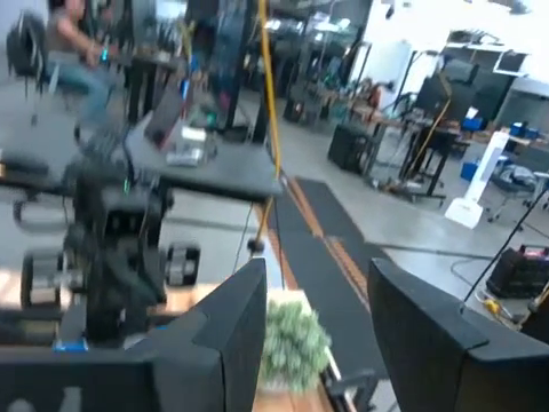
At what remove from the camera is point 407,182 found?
4724 mm

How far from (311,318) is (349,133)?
4667 mm

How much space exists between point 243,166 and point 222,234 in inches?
64.21

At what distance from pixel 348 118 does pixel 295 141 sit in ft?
2.849

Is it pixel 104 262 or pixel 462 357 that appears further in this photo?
pixel 104 262

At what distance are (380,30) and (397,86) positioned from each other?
0.839m

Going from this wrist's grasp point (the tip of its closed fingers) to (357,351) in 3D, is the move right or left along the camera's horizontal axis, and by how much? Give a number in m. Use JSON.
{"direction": "right", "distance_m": 0.426}

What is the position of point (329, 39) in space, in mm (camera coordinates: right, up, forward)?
(822, 2446, 5411)

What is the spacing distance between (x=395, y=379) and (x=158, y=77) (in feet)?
12.992

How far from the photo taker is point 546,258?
109.29 inches

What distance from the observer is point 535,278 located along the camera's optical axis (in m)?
2.829

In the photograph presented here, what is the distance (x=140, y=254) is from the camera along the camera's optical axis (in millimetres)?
403

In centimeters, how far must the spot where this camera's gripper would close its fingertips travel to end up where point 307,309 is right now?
51.7

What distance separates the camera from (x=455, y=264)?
10.642 ft

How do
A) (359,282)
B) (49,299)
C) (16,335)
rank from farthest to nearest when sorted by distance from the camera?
(359,282), (16,335), (49,299)

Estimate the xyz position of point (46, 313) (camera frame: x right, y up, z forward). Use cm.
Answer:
(-36.7, -17.2, 60.3)

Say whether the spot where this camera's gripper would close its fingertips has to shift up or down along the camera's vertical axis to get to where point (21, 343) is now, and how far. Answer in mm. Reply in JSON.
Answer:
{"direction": "down", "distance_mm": 185}

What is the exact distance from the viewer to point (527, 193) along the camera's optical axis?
462.3 cm

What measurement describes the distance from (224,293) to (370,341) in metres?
2.157

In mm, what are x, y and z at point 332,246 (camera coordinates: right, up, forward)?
(469, -327, 2973)

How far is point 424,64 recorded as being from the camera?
5.175m

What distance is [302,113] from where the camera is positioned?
19.170ft

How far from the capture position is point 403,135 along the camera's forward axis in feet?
15.876

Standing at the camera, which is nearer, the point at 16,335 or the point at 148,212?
the point at 148,212

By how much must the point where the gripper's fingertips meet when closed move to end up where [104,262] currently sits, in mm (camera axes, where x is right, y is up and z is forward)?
(-185, -38, 269)

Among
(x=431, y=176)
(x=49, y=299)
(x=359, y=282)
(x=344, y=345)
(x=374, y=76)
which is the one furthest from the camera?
(x=374, y=76)

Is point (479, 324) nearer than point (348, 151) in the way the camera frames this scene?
Yes
